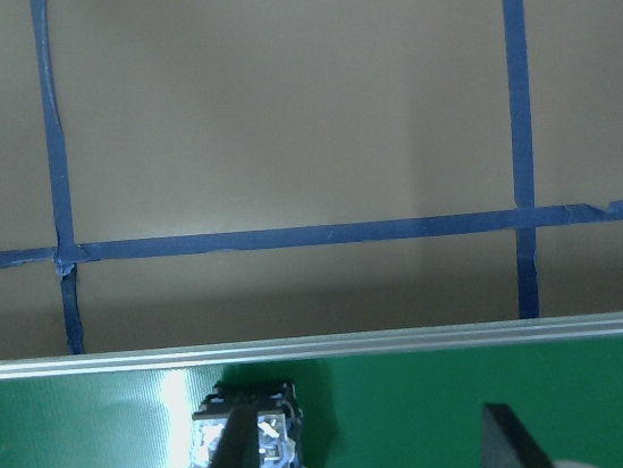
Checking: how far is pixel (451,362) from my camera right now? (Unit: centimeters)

20.6 cm

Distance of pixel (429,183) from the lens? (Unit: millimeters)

270 mm

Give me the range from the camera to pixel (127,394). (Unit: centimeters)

22.0 cm

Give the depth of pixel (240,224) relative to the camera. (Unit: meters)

0.280 m

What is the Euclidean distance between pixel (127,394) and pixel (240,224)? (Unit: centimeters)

10.1 cm

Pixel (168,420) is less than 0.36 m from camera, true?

yep

